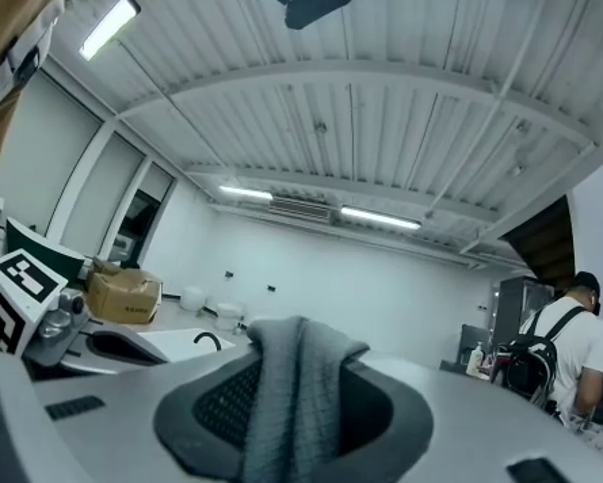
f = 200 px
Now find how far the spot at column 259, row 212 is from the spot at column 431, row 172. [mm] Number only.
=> 3379
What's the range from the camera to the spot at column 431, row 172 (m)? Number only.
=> 2.116
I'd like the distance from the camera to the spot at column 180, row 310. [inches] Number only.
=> 146.6
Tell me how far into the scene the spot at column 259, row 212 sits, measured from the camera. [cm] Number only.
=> 443.0
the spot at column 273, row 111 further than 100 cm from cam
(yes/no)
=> Yes
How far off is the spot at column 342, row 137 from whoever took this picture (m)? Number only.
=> 2.129
